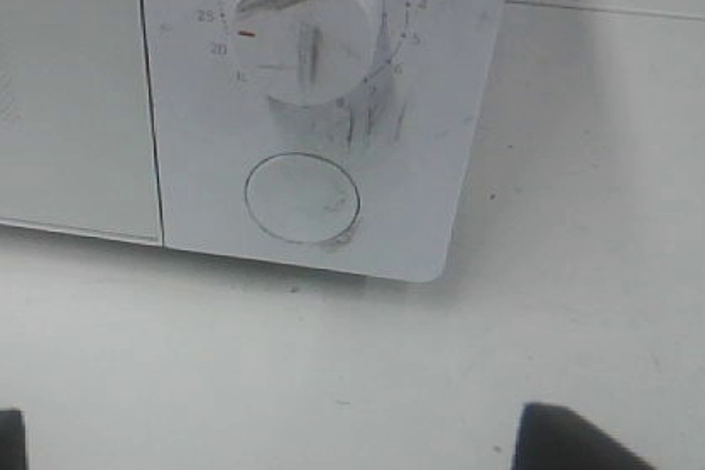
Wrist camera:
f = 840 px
[request] Need to know the nearer one: the round button at [305, 196] or the timer knob at [311, 19].
[reply] The timer knob
[request] would the round button at [305, 196] be more than 60 millimeters across
[reply] No
[request] Measure the timer knob at [311, 19] to the round button at [305, 196], straight line.
[reply] 69 millimeters
